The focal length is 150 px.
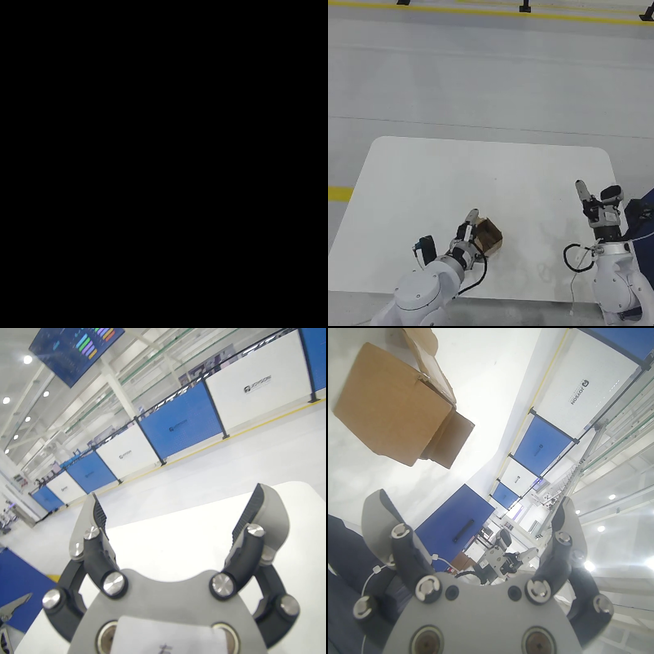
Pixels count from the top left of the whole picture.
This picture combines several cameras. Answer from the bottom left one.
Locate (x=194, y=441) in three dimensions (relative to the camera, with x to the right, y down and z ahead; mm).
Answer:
(714, -1076, 3087)

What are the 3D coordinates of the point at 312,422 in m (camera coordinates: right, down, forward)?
(1.982, -0.896, 1.754)

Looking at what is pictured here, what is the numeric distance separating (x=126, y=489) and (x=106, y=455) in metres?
1.140

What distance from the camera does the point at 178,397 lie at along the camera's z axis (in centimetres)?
265.7

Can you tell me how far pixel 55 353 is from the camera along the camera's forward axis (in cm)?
232.6

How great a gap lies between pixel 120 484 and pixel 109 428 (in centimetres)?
201.7

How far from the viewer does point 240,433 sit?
2.697m

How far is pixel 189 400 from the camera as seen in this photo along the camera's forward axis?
2.650 metres

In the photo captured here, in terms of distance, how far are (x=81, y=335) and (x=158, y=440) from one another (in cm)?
223.6

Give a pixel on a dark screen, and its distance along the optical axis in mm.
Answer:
(76, 349), 2310 mm

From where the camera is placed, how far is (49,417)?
479.9 cm

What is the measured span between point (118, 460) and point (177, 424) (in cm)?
178.5

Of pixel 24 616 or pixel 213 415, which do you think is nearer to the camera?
pixel 24 616

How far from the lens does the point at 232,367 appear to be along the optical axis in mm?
2174

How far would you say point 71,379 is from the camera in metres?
2.713

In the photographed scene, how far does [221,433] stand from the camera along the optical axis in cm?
294.5

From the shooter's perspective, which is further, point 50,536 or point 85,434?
point 85,434

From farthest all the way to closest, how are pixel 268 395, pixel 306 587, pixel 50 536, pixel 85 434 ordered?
pixel 85 434 → pixel 50 536 → pixel 268 395 → pixel 306 587
